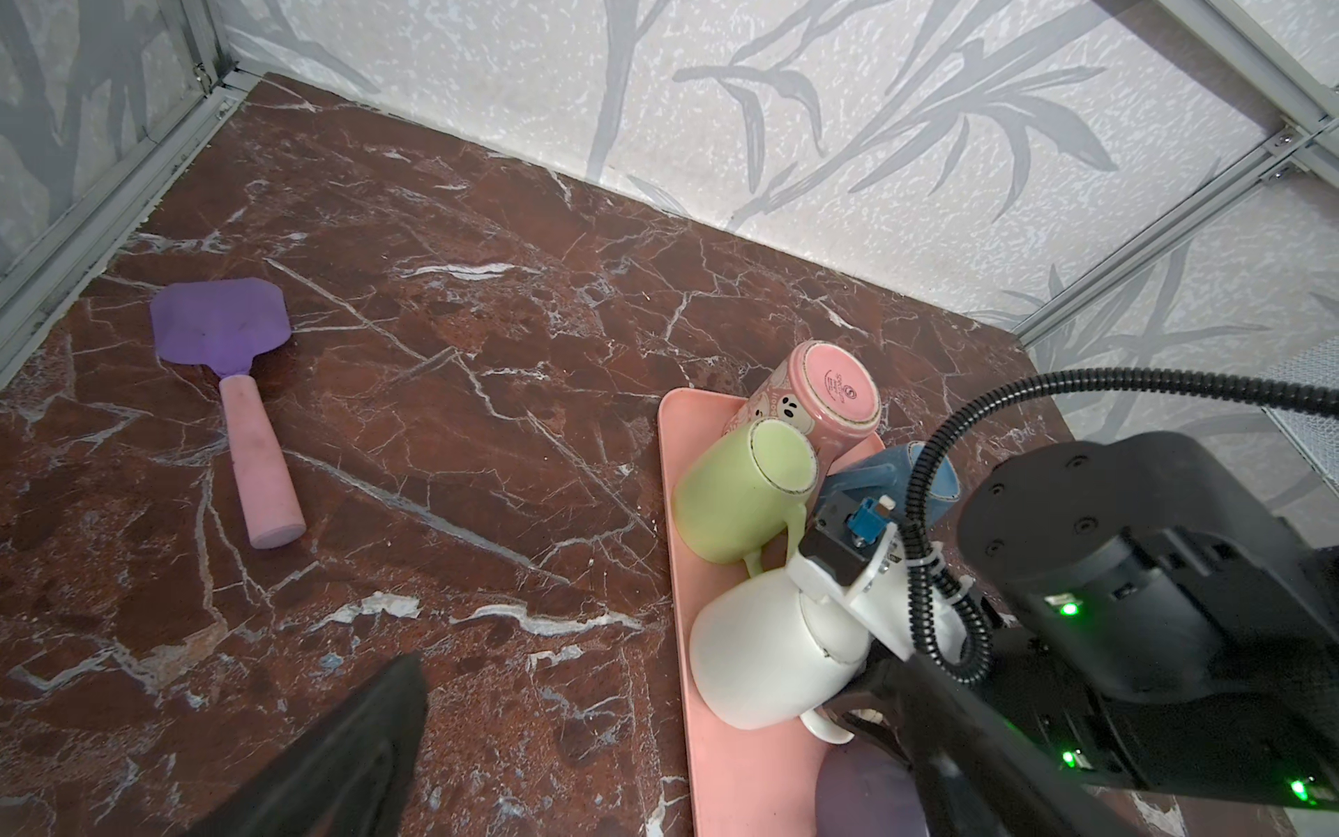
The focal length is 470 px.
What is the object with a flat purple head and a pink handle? A spatula
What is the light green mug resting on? A pink tray
Need depth of the pink mug seen at (x=818, y=398) from the camera. (in mm) A rough figure will do. Reply in plain English. About 349 millimetres from the camera.
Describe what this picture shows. A robot arm reaches over a pink tray of upside-down mugs on a reddish-brown marbled surface, with a purple and pink spatula lying off to the left.
For this image, determine the depth of the purple spatula seen at (x=239, y=405). (in mm) A rough figure will do. Reply in plain English. About 283 millimetres from the camera.
